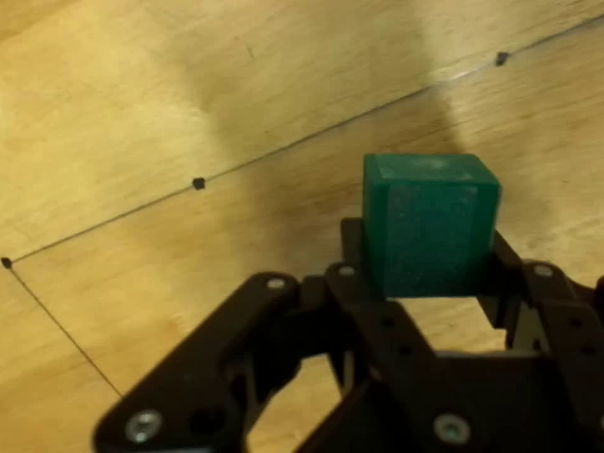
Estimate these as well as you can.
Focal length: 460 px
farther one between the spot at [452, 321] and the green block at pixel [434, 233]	the spot at [452, 321]
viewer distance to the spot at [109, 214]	0.218 m
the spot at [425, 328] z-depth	0.228 m
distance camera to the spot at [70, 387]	0.261 m
